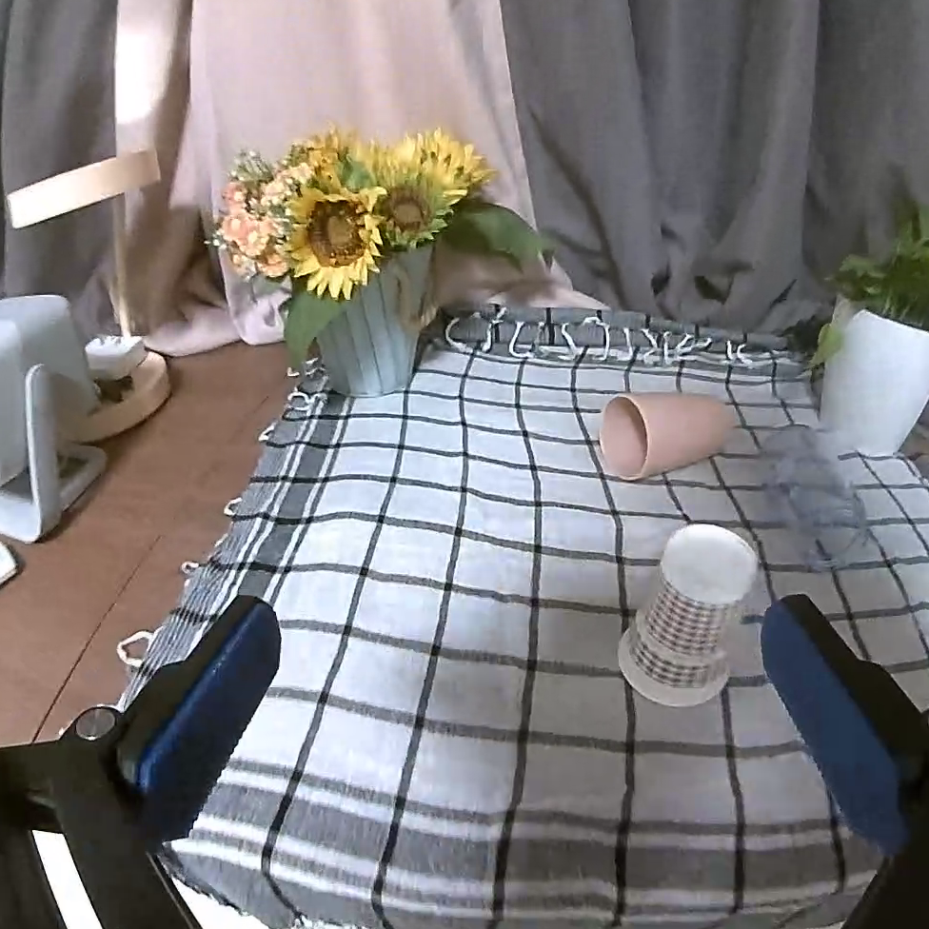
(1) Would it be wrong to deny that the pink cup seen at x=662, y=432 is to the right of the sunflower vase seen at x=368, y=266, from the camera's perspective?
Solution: yes
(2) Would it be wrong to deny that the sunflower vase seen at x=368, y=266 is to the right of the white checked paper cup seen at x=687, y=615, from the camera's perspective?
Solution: no
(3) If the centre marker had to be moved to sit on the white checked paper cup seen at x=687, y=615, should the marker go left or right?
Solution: right
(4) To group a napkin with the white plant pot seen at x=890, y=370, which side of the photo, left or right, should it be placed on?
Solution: right
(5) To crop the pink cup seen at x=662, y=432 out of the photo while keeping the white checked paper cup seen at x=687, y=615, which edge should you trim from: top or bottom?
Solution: top
